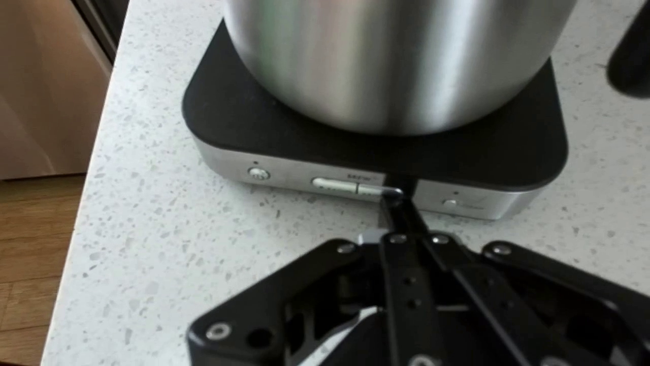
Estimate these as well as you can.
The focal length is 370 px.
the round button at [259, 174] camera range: 6.7 in
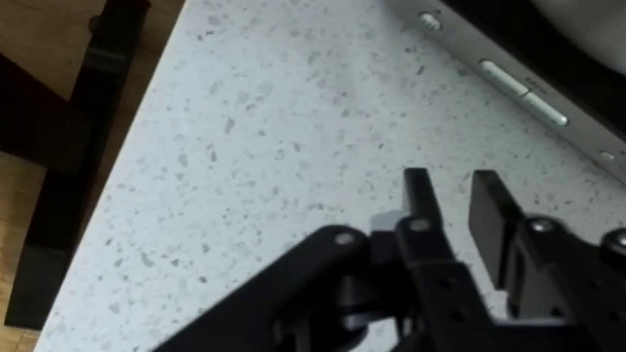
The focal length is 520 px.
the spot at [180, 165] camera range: 7.7 in
